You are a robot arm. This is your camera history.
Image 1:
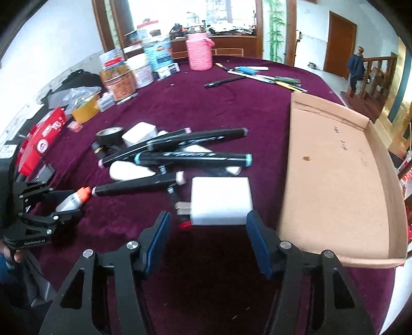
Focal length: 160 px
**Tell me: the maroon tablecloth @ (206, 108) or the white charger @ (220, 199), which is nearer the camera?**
The white charger.

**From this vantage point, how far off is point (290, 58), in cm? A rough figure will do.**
86 cm.

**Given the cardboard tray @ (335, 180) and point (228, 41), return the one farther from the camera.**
Point (228, 41).

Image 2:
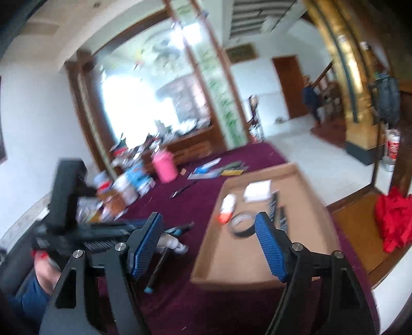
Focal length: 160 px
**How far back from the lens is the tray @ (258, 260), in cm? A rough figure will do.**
21 cm.

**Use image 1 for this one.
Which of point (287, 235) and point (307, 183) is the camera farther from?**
Point (307, 183).

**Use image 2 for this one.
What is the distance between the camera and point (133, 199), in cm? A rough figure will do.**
62 cm.

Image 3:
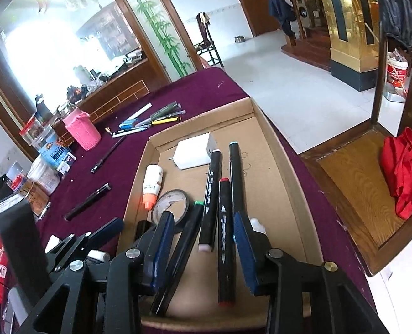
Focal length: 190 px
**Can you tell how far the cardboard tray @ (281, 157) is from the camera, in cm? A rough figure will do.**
20 cm.

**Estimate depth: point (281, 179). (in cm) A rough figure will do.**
21 cm.

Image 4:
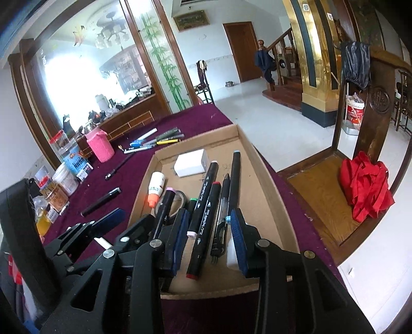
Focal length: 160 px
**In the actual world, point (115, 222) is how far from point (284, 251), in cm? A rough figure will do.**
19 cm.

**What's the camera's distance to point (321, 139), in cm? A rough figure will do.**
137 cm.

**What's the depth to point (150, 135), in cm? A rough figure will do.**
58 cm.

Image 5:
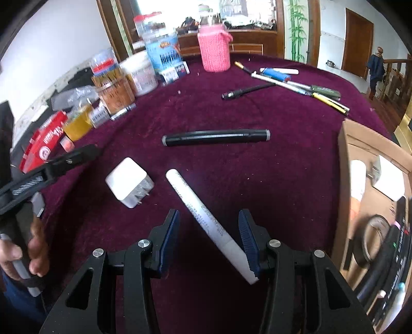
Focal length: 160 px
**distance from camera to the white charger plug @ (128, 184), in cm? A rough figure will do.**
16 cm.

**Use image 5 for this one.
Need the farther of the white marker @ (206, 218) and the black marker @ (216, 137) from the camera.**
The black marker.

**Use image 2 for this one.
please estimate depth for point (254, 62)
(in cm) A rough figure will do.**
360 cm.

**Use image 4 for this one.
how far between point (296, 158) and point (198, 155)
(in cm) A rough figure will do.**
130 cm.

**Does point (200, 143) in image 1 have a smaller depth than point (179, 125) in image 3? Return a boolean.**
True

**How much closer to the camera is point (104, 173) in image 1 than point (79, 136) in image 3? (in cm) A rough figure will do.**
30 cm.

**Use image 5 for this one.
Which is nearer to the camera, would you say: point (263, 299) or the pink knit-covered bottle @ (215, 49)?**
Point (263, 299).

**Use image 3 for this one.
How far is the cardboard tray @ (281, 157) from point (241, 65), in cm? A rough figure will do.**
292 cm.

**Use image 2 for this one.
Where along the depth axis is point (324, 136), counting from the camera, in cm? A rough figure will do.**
216 cm.

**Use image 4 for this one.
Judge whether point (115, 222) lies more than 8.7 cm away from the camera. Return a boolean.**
True

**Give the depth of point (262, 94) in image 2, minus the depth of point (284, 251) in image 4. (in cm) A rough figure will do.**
392 cm.

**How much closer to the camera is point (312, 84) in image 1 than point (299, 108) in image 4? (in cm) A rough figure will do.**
153 cm.

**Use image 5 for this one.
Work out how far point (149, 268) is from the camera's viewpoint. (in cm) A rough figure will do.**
6 cm.

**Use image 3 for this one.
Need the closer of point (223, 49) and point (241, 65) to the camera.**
Point (241, 65).

